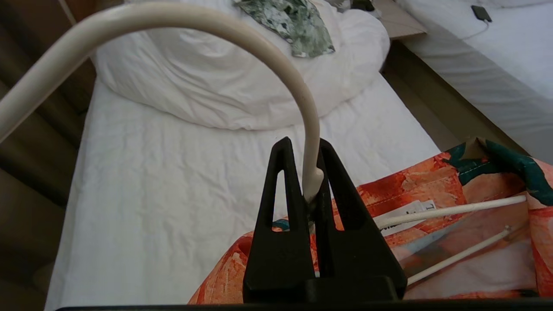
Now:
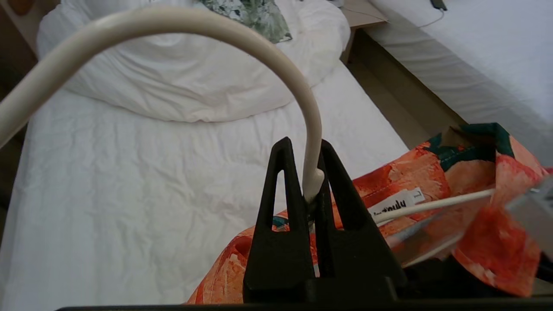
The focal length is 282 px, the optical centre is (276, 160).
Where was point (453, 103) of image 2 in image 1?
[496, 117]
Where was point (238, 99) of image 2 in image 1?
[279, 108]
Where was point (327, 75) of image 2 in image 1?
[366, 88]
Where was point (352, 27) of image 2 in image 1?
[391, 39]
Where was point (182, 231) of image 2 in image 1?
[225, 235]
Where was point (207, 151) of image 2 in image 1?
[248, 158]
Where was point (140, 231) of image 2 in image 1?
[184, 233]
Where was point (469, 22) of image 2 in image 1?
[517, 34]
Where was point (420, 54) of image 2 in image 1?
[461, 66]
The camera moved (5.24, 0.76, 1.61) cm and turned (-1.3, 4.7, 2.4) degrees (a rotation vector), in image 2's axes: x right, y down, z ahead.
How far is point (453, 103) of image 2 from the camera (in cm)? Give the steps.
In image 1: (496, 117)
Lens distortion: small
Corrected for the turn = (496, 117) rotated by (1.3, -4.7, -2.4) degrees = (460, 105)
Shift in x = 460 - 453 = 7 px, too small to triangulate
Depth by eye ≈ 141.8 cm
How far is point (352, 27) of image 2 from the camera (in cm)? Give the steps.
In image 1: (391, 39)
Lens distortion: small
Corrected for the turn = (391, 39) rotated by (1.3, -4.7, -2.4) degrees = (361, 31)
Shift in x = 361 - 352 = 9 px, too small to triangulate
Depth by eye ≈ 158.6 cm
